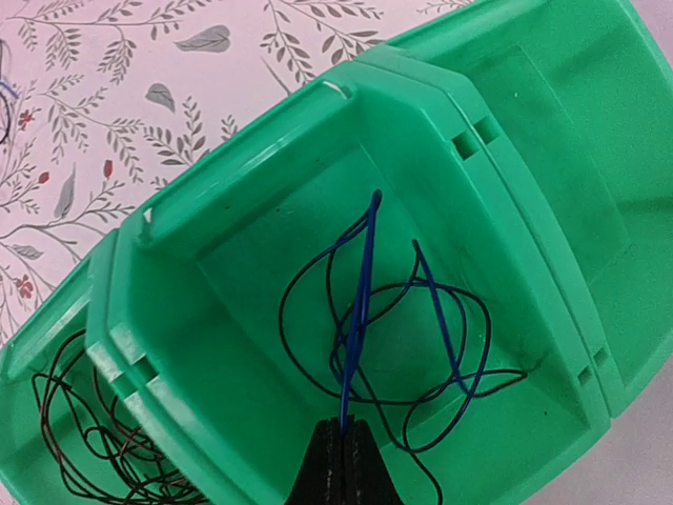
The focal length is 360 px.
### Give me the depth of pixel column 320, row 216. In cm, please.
16.8

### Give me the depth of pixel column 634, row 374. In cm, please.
10.3

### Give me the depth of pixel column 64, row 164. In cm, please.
16.1

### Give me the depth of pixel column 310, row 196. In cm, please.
16.7

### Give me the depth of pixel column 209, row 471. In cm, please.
9.2

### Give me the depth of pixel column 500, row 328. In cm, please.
14.7

